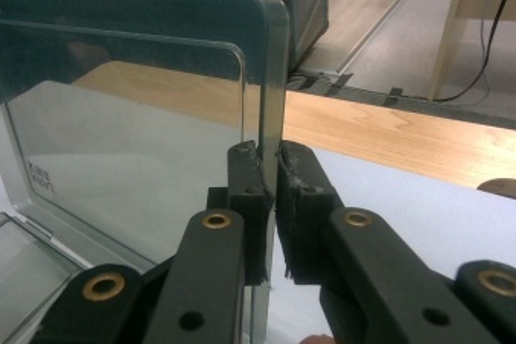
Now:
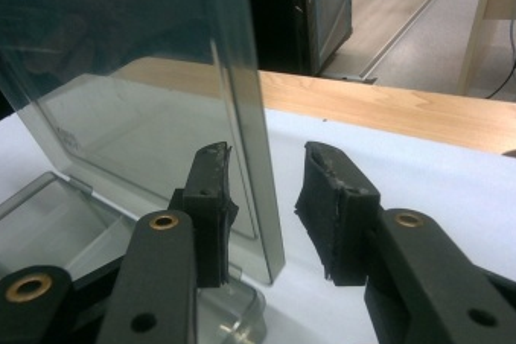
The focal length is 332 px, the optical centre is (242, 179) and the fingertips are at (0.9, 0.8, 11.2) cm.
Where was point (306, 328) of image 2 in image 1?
out of view
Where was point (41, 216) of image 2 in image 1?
out of view
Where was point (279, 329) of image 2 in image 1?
out of view
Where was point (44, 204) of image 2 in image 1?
out of view
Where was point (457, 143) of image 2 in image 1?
[435, 172]
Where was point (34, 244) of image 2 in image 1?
out of view
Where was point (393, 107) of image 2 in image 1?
[372, 127]
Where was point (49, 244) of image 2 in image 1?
[1, 300]
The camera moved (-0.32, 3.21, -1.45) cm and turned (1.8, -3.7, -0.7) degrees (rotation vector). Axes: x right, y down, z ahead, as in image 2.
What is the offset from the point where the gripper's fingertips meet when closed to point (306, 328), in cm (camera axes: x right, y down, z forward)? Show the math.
In image 1: out of view, so can't triangulate
Depth ~ 16.6 cm
Right of the camera = (x - centre x) * depth / focal length = (306 - 242) * 16.6 / 332 = 3.2 cm
Down from the camera = (y - centre y) * depth / focal length = (328 - 179) * 16.6 / 332 = 7.5 cm
Offset = (right, down, depth) - fingertips = (3.2, 7.5, 16.6) - (0.9, 0.8, 11.2) = (2.3, 6.7, 5.4) cm
Between the fingers? no
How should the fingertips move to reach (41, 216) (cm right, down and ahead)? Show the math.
In image 1: out of view, so can't triangulate
Depth ~ 20.6 cm
Right of the camera ~ -12.6 cm
Down from the camera ~ 2.4 cm
Offset = (right, down, depth) - fingertips = (-12.6, 2.4, 20.6) - (0.9, 0.8, 11.2) = (-13.5, 1.6, 9.4) cm
Between the fingers? no
